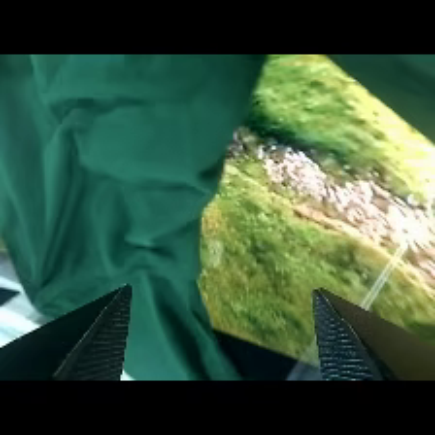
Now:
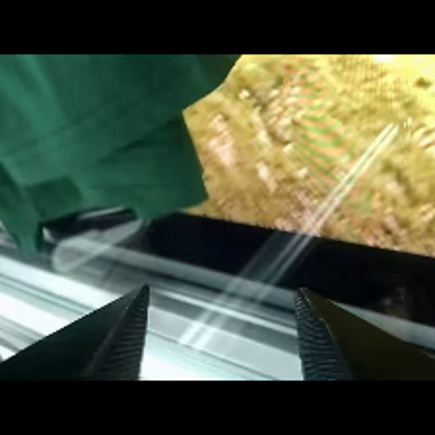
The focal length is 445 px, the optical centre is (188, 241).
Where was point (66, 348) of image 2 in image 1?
on the gripper
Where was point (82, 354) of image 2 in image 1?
on the gripper
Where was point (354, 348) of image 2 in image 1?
on the gripper
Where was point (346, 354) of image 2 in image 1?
on the gripper
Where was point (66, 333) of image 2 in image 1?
on the gripper
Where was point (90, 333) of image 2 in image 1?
on the gripper
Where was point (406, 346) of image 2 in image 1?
on the gripper
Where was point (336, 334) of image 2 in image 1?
on the gripper
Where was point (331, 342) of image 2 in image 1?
on the gripper
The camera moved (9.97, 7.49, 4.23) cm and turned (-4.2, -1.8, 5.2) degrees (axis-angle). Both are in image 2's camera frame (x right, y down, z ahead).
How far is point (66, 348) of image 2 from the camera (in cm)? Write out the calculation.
In image 1: it moves with the camera, so can't triangulate
Depth by eye: about 11.8 cm
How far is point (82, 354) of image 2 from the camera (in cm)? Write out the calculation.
In image 1: it moves with the camera, so can't triangulate
Depth by eye: about 12.3 cm
